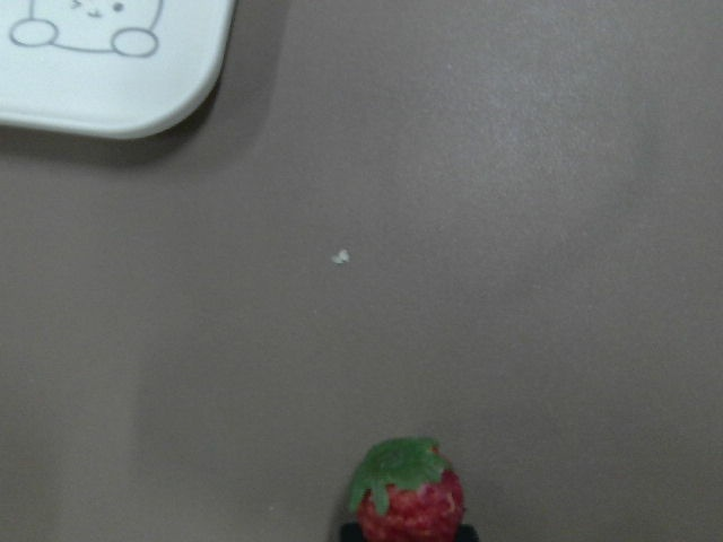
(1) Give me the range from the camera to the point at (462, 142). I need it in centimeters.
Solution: That's 18.5 cm.
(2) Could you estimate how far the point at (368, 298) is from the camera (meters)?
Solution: It's roughly 0.177 m from the lens.
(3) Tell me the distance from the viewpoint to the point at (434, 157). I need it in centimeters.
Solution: Depth: 18.5 cm.
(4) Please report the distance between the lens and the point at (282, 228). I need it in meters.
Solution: Looks like 0.183 m.
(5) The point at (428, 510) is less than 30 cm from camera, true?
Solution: Yes.
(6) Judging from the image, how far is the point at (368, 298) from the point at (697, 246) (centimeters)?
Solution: Roughly 11.1 cm.
